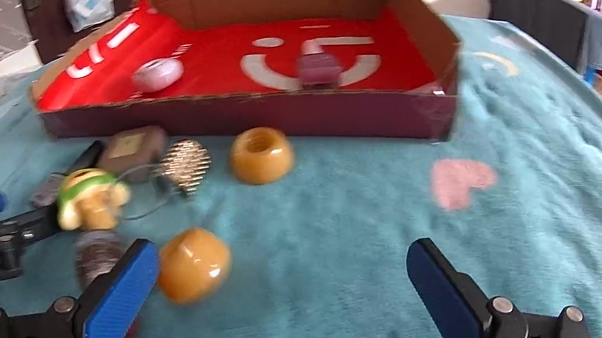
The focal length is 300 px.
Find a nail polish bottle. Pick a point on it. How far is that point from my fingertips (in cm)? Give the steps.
Where the fingertips would meet: at (284, 238), depth: about 12.9 cm
Nail polish bottle: at (318, 68), depth: about 23.4 cm
Forward = object depth - fingertip depth = 23.4 - 12.9 = 10.5 cm
Right of the fingertips: about 2.8 cm
Down from the fingertips: about -10.7 cm
Distance = sqrt(forward^2 + right^2 + down^2) = sqrt(10.5^2 + 2.8^2 + (-10.7)^2) = 15.3 cm
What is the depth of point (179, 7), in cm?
39.7
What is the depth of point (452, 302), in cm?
6.9
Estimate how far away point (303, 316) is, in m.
0.114
